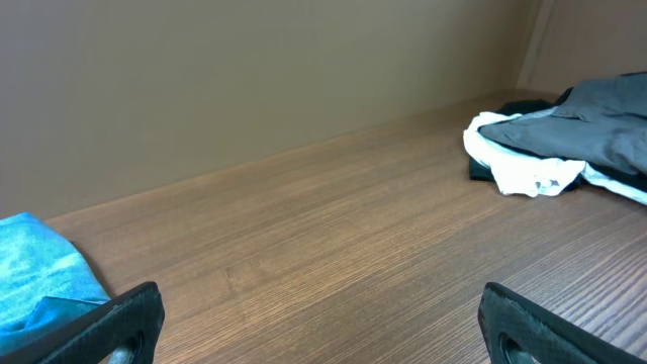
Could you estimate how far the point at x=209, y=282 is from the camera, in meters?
0.355 meters.
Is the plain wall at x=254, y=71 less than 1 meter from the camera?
Yep.
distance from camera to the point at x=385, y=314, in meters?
0.301 meters.
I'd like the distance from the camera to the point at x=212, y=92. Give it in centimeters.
55.1 centimeters.
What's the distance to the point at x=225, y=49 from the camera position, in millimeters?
532 millimeters.
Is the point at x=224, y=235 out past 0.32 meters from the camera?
Yep.
